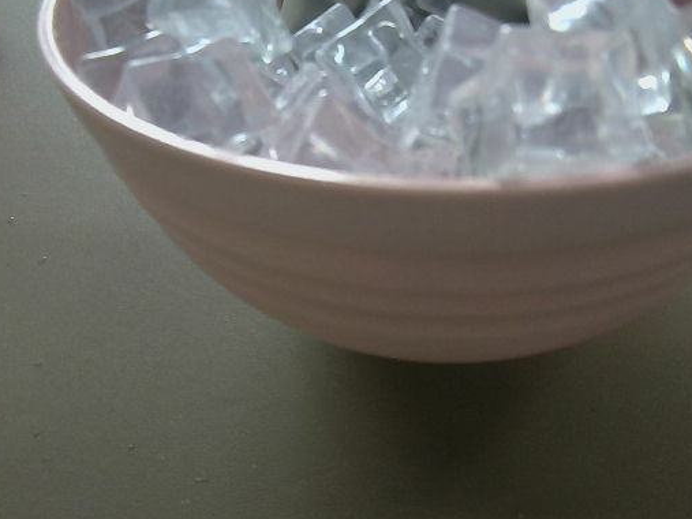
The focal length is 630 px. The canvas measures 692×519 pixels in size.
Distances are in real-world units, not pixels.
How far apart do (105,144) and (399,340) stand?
73mm

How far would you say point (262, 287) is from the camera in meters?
0.138

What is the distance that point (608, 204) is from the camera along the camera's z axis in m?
0.101

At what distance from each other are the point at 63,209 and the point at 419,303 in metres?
0.203

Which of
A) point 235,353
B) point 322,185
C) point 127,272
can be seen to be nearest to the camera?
point 322,185

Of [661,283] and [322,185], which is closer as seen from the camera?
[322,185]

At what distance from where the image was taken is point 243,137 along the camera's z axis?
0.133 m

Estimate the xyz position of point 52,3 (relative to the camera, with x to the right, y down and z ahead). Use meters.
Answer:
(-0.062, -0.055, 0.138)

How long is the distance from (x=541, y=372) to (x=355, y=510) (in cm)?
7.3

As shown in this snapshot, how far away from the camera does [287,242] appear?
118mm

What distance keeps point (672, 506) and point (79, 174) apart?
25.9cm

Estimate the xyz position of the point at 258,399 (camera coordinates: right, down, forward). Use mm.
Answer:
(-29, 47, 214)

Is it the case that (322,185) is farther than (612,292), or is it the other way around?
(612,292)

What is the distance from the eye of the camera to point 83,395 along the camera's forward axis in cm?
22.4

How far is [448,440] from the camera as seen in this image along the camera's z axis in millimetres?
197

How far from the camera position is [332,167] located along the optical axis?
0.418ft

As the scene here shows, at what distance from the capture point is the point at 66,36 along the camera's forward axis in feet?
0.454

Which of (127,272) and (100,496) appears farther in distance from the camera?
(127,272)

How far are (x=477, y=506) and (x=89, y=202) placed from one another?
19.6 cm

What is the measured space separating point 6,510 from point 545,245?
0.190 m

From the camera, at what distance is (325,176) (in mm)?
93

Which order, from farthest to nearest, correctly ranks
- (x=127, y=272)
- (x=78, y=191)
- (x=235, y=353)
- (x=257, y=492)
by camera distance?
(x=78, y=191) > (x=127, y=272) > (x=235, y=353) > (x=257, y=492)

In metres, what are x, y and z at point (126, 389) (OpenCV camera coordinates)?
(-0.075, 0.045, 0.223)
